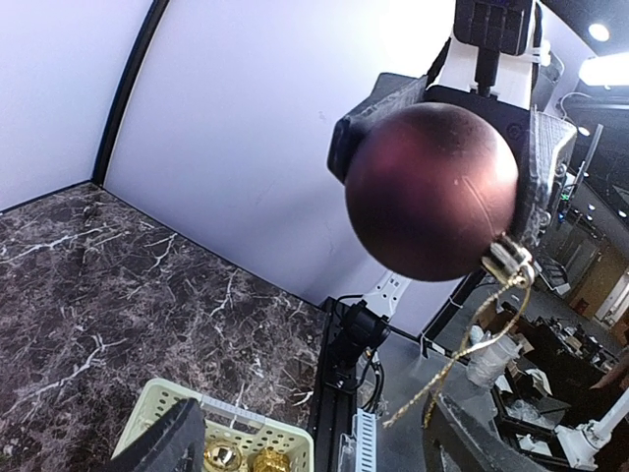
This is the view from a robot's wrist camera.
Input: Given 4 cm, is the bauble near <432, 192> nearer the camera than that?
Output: no
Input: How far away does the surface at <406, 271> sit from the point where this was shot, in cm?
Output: 8.0 cm, roughly.
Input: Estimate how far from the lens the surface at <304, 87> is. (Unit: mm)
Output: 698 mm, roughly.
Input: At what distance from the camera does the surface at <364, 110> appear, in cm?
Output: Close to 9.8 cm.
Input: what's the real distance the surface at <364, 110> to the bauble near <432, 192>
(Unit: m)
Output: Roughly 0.044 m.
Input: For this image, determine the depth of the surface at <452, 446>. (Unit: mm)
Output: It's 72 mm away.
